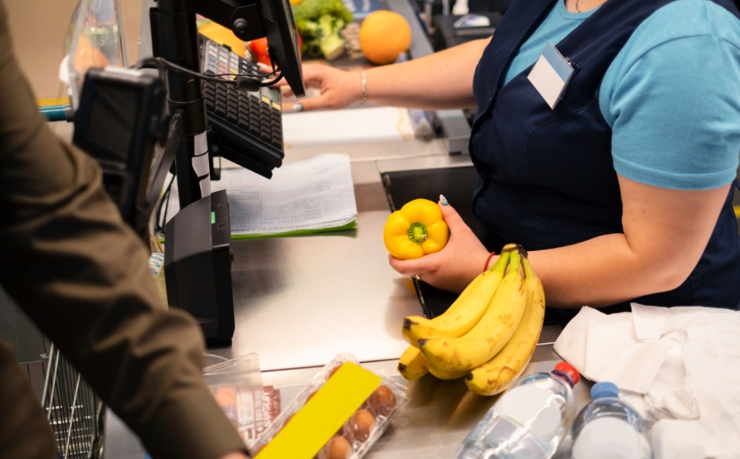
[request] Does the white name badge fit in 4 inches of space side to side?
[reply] yep
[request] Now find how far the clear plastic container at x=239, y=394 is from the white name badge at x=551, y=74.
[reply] Straight line: 20.1 inches.
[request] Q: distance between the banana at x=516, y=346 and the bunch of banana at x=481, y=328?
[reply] Best guess: 2.1 inches.
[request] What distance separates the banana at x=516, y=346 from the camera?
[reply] Looks like 46.7 inches.
